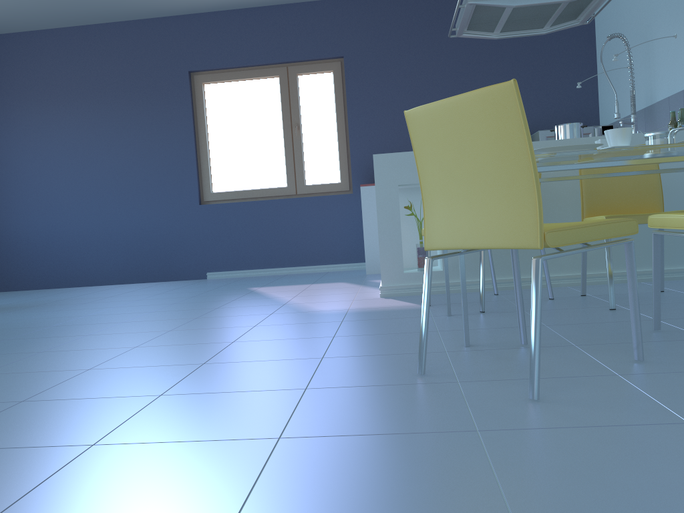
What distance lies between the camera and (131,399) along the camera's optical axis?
1.55m

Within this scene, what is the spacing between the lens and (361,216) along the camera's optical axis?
552cm

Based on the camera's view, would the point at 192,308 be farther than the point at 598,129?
No

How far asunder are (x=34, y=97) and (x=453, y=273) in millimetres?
4651

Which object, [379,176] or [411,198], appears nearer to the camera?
[379,176]

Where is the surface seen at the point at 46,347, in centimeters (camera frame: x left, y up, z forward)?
(122, -37, 244)

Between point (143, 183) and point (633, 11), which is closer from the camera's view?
point (633, 11)

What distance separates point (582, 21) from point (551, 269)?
1635mm

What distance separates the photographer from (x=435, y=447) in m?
1.07

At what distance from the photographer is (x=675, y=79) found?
3.85m

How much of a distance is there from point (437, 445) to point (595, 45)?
5160 millimetres

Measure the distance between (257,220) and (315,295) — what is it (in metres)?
2.14

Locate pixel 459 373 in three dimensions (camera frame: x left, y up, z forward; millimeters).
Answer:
(-315, -311, 1580)

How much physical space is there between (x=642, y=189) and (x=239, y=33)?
406 cm

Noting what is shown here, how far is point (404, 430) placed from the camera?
1173 millimetres

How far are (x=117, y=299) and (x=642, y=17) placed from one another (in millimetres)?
4307

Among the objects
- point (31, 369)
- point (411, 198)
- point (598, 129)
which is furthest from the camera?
point (598, 129)

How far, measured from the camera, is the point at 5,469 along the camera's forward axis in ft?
3.64

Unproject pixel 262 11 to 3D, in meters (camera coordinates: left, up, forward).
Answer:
(0.74, 2.27, 5.50)

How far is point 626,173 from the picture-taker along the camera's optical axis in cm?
242

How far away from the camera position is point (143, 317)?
10.4ft

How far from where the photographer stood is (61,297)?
478 cm

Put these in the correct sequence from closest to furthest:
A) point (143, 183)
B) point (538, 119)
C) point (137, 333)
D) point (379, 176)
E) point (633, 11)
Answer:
point (137, 333) → point (379, 176) → point (633, 11) → point (538, 119) → point (143, 183)
